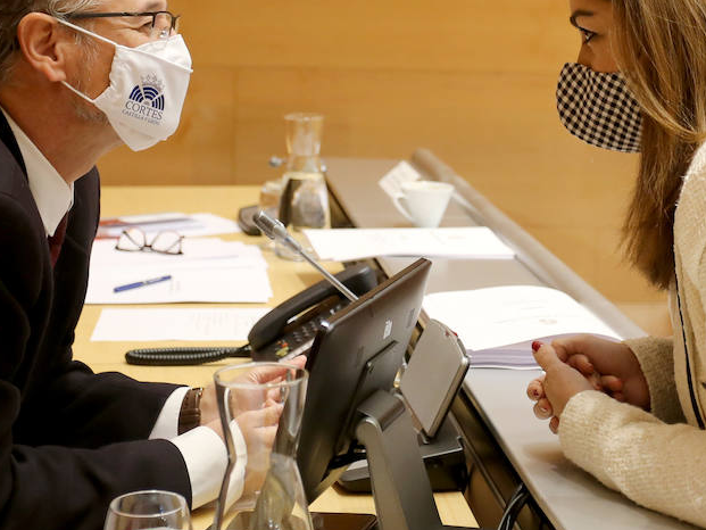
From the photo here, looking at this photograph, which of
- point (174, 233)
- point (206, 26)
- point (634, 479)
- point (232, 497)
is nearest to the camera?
point (232, 497)

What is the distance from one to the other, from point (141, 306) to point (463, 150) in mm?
2260

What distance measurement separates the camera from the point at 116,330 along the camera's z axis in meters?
2.12

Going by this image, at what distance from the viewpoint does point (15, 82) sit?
5.00 ft

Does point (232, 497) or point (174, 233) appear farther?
point (174, 233)

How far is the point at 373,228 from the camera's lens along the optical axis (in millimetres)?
2682

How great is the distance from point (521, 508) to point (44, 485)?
53cm

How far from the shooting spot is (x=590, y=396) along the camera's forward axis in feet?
4.64

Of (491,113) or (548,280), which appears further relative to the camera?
(491,113)

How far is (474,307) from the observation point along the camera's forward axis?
2.00m

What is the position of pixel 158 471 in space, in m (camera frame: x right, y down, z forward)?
(-0.21, 0.23, 1.41)

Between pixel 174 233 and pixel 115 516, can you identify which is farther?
pixel 174 233

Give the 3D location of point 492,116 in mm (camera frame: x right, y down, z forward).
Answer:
(482, -512, 4347)

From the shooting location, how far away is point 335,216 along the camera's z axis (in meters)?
3.08

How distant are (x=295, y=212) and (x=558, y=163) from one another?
1.85 metres

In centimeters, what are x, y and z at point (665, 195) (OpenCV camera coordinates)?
(38, -9, 155)

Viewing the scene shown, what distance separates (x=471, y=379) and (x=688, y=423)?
349 millimetres

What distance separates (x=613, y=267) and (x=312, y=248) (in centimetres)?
224

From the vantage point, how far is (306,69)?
14.0 feet

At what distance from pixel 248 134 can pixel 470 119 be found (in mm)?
762

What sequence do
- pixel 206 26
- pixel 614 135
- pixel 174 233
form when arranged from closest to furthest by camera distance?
1. pixel 614 135
2. pixel 174 233
3. pixel 206 26

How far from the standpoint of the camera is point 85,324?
216 cm

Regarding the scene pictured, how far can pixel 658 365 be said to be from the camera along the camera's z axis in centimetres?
165
